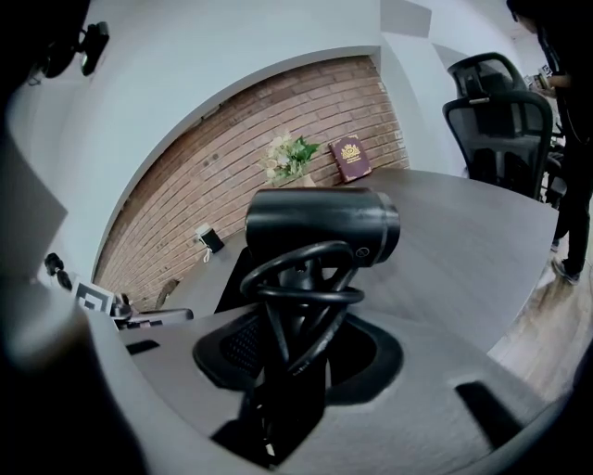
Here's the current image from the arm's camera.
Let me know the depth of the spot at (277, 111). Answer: 583 millimeters.
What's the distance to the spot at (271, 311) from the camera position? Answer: 83 millimeters.
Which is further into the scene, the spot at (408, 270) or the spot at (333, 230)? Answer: The spot at (408, 270).
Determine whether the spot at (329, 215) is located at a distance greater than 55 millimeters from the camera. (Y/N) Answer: Y.
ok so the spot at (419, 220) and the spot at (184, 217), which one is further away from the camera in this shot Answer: The spot at (184, 217).
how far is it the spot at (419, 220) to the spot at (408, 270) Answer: 136 millimeters.
